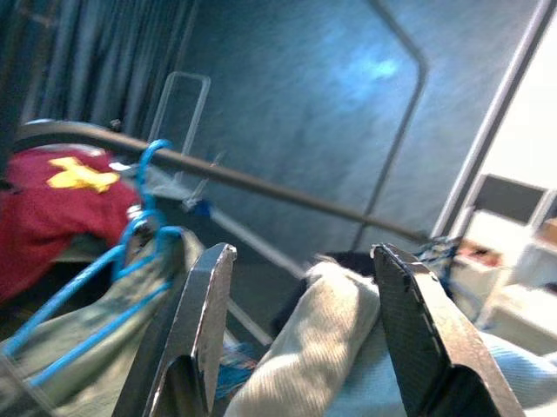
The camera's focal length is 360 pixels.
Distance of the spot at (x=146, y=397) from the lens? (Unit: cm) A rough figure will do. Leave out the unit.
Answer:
6
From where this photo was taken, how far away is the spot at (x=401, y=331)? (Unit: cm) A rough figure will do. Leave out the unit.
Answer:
8
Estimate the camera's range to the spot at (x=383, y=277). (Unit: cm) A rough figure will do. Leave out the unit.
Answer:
10
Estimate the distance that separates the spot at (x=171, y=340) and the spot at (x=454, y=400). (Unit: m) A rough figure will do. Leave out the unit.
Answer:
0.06
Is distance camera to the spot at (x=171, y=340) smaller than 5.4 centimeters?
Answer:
no
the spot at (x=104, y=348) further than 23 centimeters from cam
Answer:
yes
